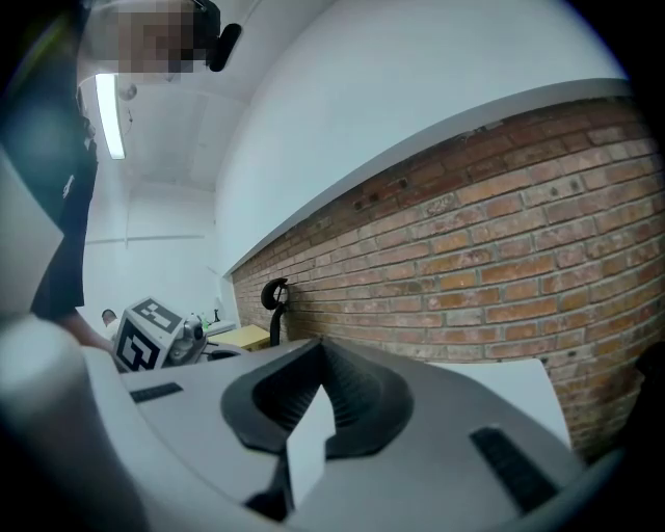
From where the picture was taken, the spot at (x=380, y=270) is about 55 cm away.
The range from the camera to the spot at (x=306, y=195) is 59 cm.
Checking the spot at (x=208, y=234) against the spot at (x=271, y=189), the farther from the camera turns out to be the spot at (x=208, y=234).
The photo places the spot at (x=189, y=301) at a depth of 159 cm.
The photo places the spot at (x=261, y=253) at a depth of 121 cm.
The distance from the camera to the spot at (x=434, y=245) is 42 cm.
